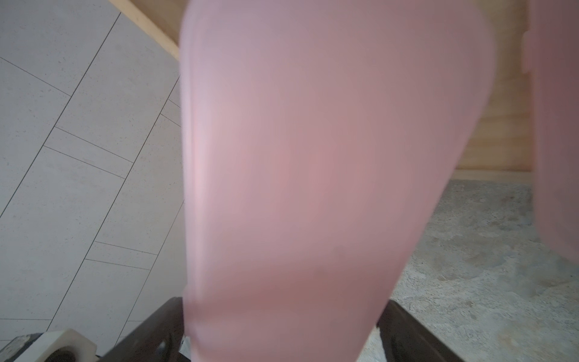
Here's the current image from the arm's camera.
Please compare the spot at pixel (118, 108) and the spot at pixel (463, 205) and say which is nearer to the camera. In the depth comparison of the spot at pixel (118, 108) and the spot at pixel (463, 205), the closer one is the spot at pixel (463, 205).
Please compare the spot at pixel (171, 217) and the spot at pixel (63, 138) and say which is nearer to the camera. In the depth comparison of the spot at pixel (171, 217) and the spot at pixel (63, 138), the closer one is the spot at pixel (63, 138).
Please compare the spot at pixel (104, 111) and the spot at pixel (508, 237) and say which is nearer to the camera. In the depth comparison of the spot at pixel (104, 111) and the spot at pixel (508, 237), the closer one is the spot at pixel (508, 237).
